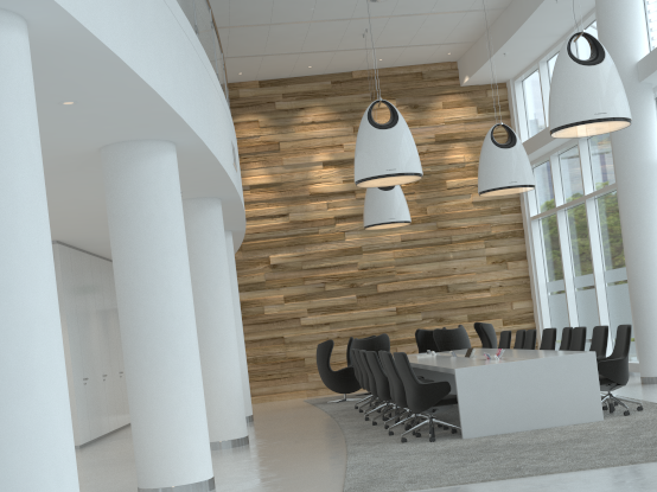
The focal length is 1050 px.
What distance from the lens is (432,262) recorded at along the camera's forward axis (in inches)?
871

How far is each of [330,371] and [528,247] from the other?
5.84 m

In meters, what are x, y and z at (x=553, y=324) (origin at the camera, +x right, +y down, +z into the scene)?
(4.68, 1.63, 21.63)

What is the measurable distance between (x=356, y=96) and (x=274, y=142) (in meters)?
1.98

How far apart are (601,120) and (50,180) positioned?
5628 mm

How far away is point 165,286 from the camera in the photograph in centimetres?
918

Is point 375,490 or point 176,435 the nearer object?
point 375,490

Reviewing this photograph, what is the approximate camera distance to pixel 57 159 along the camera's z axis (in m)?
9.74

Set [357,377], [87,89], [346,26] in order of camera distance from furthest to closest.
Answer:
1. [346,26]
2. [357,377]
3. [87,89]

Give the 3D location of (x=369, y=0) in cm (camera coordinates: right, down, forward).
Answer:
(69, -408, 1779)

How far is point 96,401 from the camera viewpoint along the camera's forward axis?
17.0 meters

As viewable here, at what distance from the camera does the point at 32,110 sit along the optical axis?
5711mm

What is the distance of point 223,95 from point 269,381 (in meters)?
10.5

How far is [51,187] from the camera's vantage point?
11231mm

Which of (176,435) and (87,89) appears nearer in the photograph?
(87,89)

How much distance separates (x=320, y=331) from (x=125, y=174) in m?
13.0

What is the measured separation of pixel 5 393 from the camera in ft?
17.4

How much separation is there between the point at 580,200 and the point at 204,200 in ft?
28.1

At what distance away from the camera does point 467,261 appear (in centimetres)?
2215

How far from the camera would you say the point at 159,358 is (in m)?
9.09

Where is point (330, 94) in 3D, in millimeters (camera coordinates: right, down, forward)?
(51, -3181, 22400)

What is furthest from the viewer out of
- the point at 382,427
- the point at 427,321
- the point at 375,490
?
the point at 427,321
